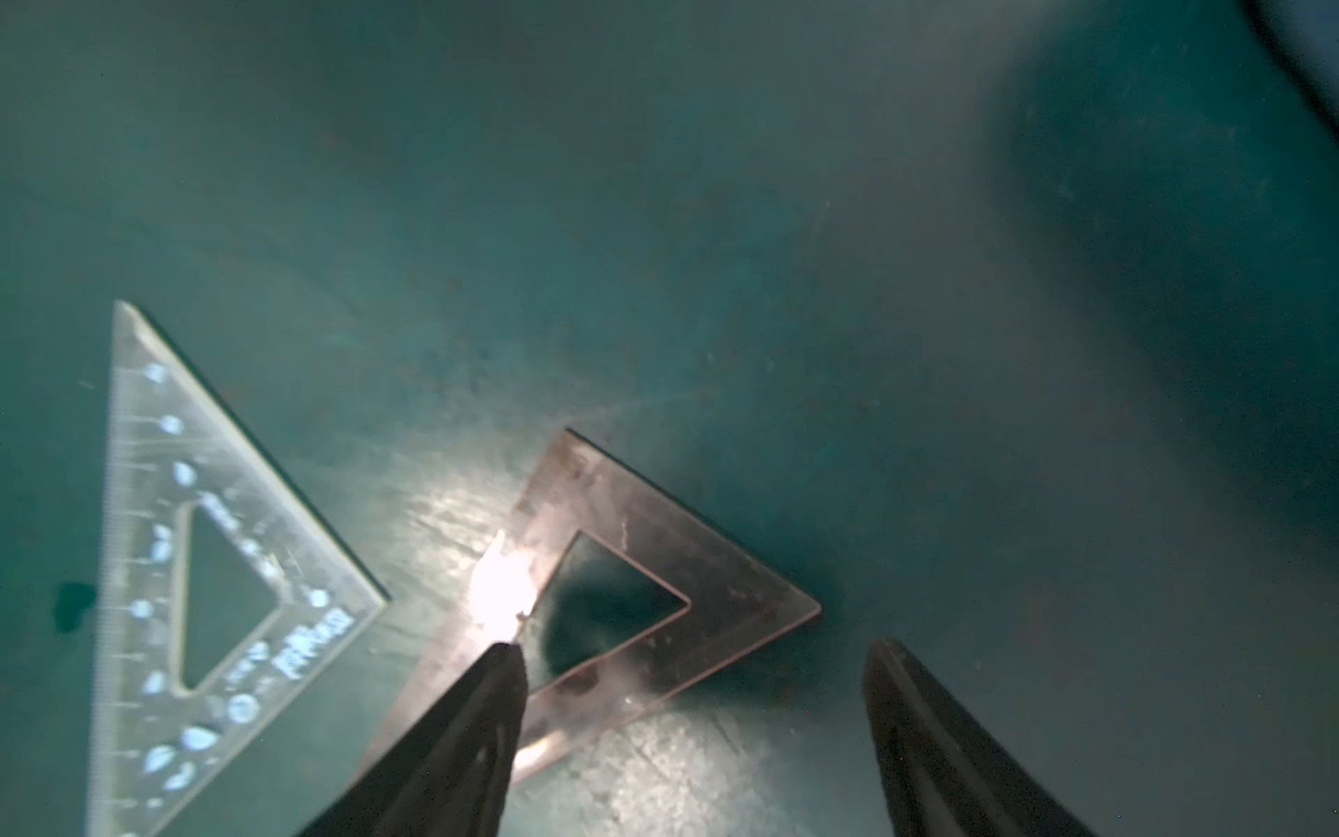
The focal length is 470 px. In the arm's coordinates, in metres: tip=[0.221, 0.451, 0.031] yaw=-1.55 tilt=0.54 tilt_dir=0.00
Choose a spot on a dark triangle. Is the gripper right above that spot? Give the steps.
Dark triangle: pixel (651, 522)
Going straight down, the gripper lands at: (681, 640)
Error right in the image ≈ -0.007 m
Error up in the image ≈ 0.026 m
Image right, in the arm's axes = (cos(yaw), sin(yaw)) = (cos(-1.55), sin(-1.55)) = (0.021, -1.000)
Image up, in the arm's axes = (-sin(yaw), cos(yaw)) = (1.000, 0.021)
Move = error right × image right + error up × image up = -0.007 × (0.021, -1.000) + 0.026 × (1.000, 0.021) = (0.026, 0.008) m
New position = tip + move = (0.221, 0.451) + (0.026, 0.008) = (0.247, 0.459) m
Length of the move = √(0.026² + 0.008²) = 0.027 m
Lined up (within 0.02 m)? 0.027 ≥ 0.02, so no
